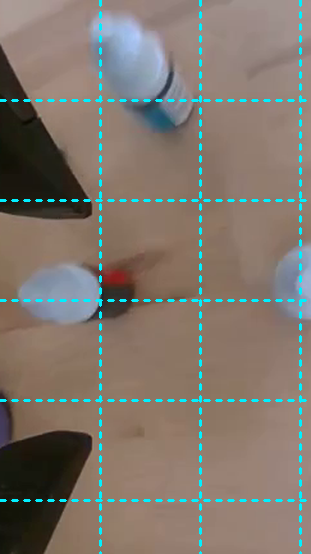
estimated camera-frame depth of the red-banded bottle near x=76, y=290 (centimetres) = 11.7
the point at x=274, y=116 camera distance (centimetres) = 13.2
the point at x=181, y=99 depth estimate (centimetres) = 13.7
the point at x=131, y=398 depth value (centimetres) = 14.9
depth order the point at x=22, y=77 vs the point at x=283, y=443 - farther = point at x=22, y=77
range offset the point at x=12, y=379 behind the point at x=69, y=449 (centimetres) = 7.5
